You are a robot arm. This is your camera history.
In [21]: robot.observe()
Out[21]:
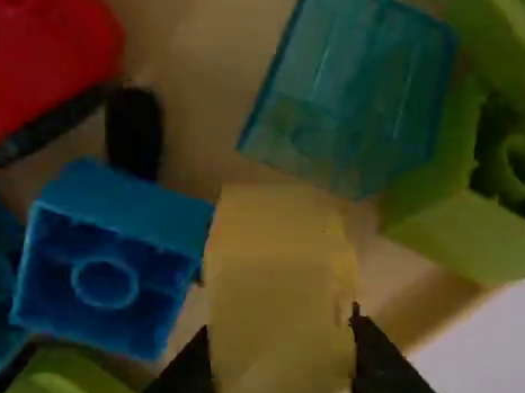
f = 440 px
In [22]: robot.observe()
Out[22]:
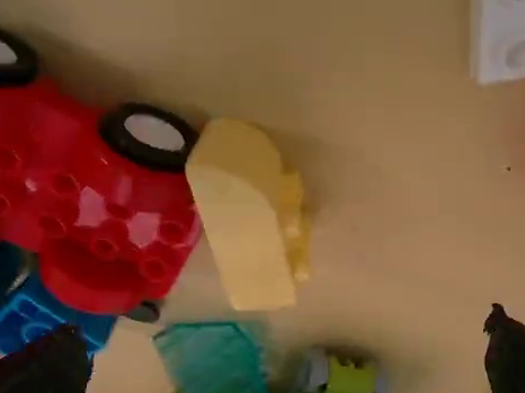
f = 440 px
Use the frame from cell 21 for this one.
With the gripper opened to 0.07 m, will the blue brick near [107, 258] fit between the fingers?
Yep.

